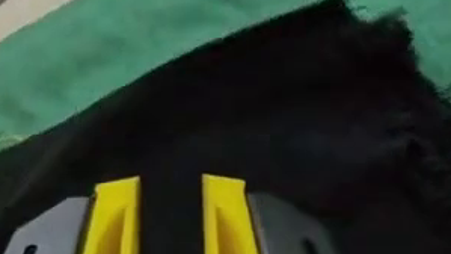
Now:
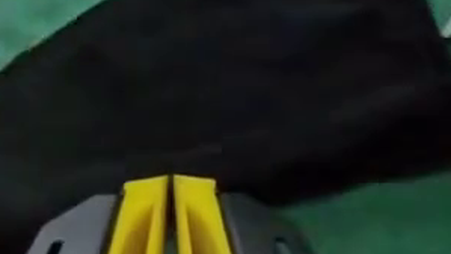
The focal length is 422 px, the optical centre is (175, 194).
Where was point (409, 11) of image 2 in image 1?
[447, 159]
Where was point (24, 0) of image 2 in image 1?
[24, 67]
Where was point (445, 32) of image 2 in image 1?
out of view
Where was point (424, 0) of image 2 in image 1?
out of view
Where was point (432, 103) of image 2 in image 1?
out of view
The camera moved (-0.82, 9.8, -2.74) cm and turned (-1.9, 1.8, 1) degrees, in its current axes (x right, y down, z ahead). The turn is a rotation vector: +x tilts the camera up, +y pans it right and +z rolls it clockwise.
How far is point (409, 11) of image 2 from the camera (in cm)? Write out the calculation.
In image 1: (447, 159)
Lens distortion: too large to triangulate
Depth by eye ~ 25.7 cm
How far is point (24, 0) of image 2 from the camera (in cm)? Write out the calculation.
In image 1: (24, 67)
Lens distortion: too large to triangulate
Depth by eye ~ 59.1 cm
